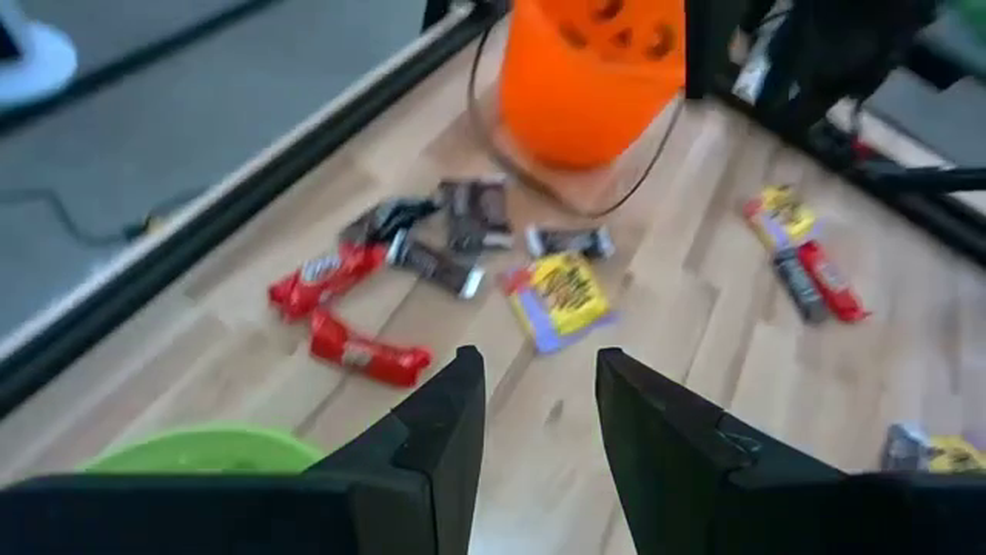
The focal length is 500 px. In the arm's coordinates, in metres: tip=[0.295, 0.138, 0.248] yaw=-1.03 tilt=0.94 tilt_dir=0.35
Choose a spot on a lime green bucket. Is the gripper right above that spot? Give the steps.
Lime green bucket: at (207, 447)
Going straight down, the gripper lands at: (414, 519)
Gap right in the picture ≈ -0.106 m
Gap up in the picture ≈ 0.014 m
Picture right, in the arm's axes = (cos(yaw), sin(yaw)) = (cos(-1.03), sin(-1.03)) = (0.515, -0.857)
Picture up, in the arm's axes = (-sin(yaw), cos(yaw)) = (0.857, 0.515)
Move = gap right · picture right + gap up · picture up = -0.106 · (0.515, -0.857) + 0.014 · (0.857, 0.515) = (-0.043, 0.098) m
New position = tip + move = (0.295, 0.138) + (-0.043, 0.098) = (0.252, 0.236) m
Length of the move = √((-0.043)² + 0.098²) = 0.107 m
Lined up (within 0.02 m)? 0.107 ≥ 0.02, so no
